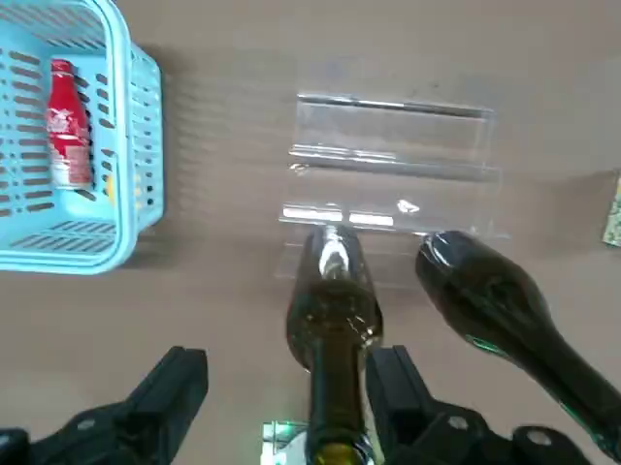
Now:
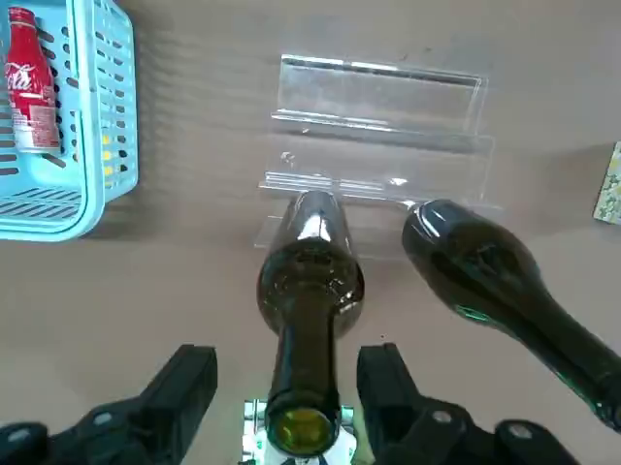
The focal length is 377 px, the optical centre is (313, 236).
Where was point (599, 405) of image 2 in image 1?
[600, 437]
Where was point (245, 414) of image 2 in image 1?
[264, 435]
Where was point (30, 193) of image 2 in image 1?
[65, 226]
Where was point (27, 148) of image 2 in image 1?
[63, 185]
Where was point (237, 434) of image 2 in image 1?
[255, 455]
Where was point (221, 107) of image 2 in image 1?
[241, 142]
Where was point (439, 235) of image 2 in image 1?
[450, 267]
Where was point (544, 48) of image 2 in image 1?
[547, 83]
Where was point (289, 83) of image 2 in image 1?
[305, 120]
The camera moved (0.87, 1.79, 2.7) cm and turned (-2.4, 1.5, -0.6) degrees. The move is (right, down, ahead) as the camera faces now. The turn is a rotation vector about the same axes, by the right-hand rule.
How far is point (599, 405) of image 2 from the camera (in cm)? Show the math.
In image 1: (600, 437)
Lens distortion: small
Without the rotation = (600, 437) rotated by (2.4, -1.5, 0.6) degrees = (577, 416)
Shift in x = 577 - 599 = -22 px
Pixels from centre = 577 - 313 = 264 px
Depth = (focal length * move right - pixels from centre * move ahead) / shift = (377 * 0.87 - 264 * 2.7) / (-22) = (327.99 - 712.8) / (-22) = -384.81 / (-22) = 17.5 cm
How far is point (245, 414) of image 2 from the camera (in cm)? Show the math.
In image 1: (264, 435)
Lens distortion: small
Without the rotation = (264, 435) rotated by (2.4, -1.5, 0.6) degrees = (253, 415)
Shift in x = 253 - 245 = 8 px, too small to triangulate
Depth by eye: about 68.6 cm
